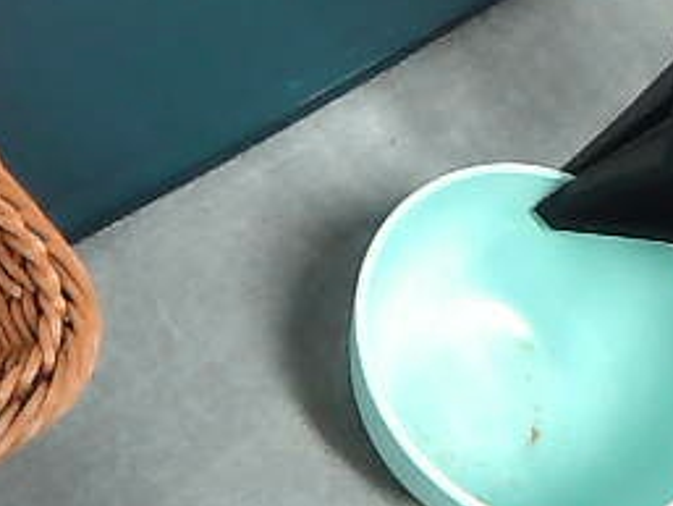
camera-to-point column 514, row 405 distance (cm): 39
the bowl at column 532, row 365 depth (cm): 40
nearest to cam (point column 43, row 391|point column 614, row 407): point column 43, row 391
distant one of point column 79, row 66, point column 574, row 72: point column 574, row 72
